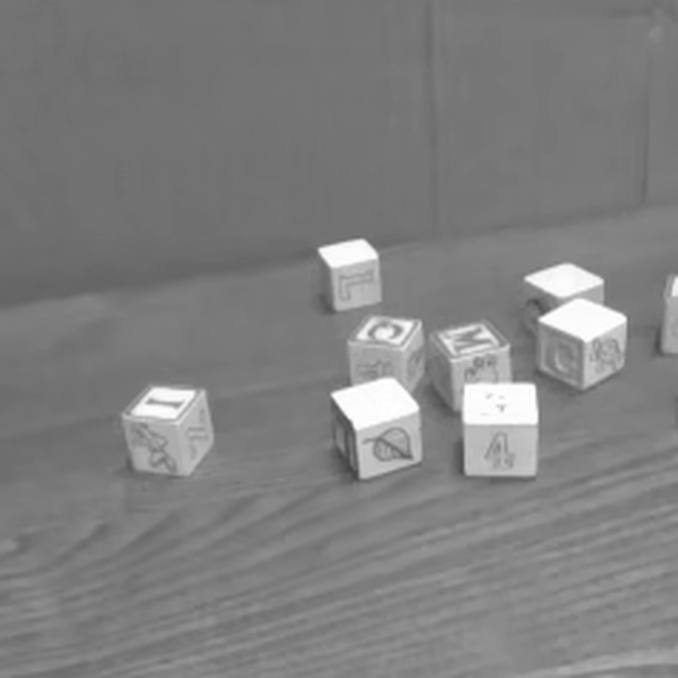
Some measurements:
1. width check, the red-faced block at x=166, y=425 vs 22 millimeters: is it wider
Yes.
